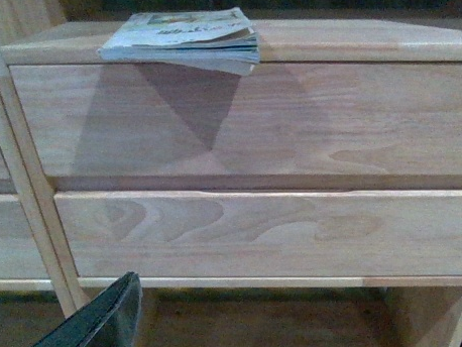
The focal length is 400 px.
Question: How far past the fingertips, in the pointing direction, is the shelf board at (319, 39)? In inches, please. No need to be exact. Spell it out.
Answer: Fourteen inches.

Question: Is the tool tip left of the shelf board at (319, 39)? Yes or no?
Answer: Yes.

